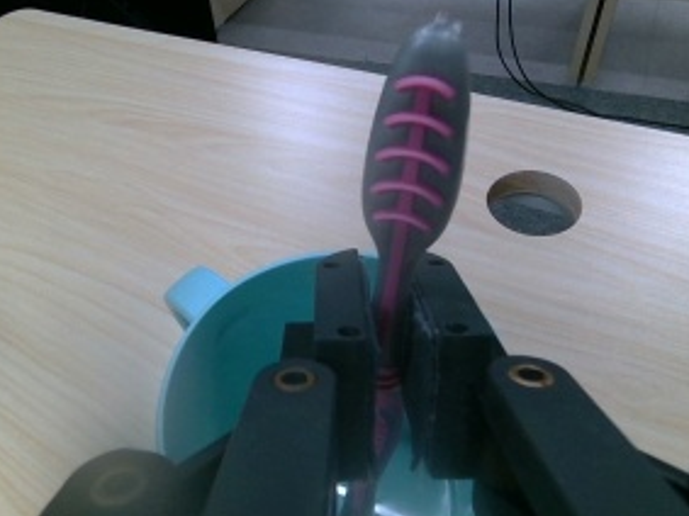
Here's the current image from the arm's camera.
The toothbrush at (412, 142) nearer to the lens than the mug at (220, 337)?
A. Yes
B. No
A
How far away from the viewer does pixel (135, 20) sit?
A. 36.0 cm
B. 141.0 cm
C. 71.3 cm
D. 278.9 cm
B
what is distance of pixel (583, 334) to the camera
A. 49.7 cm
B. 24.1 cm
B
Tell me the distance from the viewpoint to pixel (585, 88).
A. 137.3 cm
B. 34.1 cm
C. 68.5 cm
A
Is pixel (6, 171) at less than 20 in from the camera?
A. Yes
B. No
A
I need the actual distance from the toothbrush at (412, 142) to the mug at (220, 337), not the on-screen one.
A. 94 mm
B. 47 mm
A
